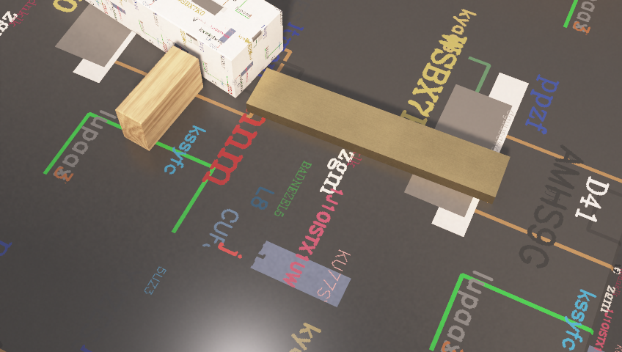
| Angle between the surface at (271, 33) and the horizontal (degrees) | 90 degrees |
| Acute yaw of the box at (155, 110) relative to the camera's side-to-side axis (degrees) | 58 degrees |
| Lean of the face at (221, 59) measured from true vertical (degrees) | 1 degree |
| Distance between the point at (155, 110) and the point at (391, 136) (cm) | 14.1 centimetres |
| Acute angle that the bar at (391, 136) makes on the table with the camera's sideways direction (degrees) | 24 degrees |
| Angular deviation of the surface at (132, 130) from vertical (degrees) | 0 degrees |
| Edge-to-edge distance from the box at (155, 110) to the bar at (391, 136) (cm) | 3.3 centimetres |
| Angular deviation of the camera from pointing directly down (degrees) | 30 degrees |
